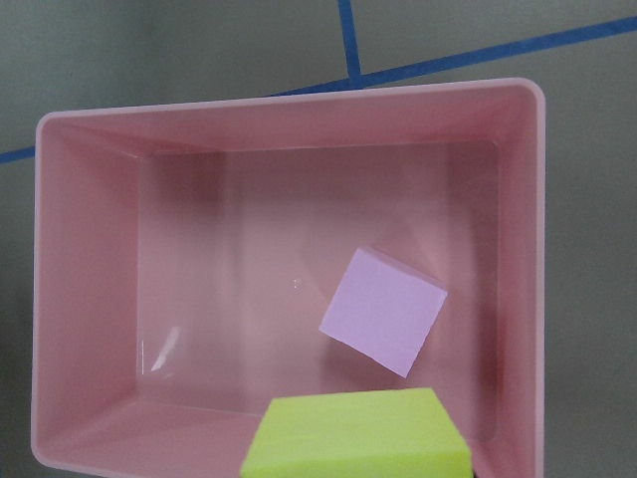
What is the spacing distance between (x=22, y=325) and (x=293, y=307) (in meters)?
0.283

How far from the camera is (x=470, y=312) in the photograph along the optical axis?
33.8cm

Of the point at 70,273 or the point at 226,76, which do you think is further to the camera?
the point at 226,76

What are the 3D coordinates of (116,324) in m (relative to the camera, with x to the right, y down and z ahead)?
(-0.171, 0.074, 0.390)

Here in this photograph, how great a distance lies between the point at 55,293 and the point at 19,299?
0.524 ft

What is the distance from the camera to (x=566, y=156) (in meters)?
0.325

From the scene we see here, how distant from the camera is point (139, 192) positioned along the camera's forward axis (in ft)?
1.349

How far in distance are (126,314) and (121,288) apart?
0.078 ft

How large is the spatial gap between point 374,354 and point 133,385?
0.773 feet

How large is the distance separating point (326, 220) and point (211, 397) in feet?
0.595

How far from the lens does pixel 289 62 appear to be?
14.91 inches

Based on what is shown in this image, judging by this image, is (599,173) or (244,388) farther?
(244,388)

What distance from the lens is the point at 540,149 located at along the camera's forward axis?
0.237m

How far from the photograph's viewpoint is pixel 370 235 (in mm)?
357

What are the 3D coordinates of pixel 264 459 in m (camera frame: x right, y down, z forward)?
(-0.014, 0.056, 0.116)

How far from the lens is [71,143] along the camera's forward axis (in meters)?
0.346

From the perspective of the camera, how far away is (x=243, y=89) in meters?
0.389

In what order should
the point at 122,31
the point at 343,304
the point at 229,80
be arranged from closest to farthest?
the point at 343,304, the point at 229,80, the point at 122,31

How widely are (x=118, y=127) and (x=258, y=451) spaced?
11.41 inches

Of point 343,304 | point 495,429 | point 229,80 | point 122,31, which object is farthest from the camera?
point 122,31

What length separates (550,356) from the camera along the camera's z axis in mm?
326

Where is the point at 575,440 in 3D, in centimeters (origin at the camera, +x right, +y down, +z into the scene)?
(18.1, 14.3, 32.1)
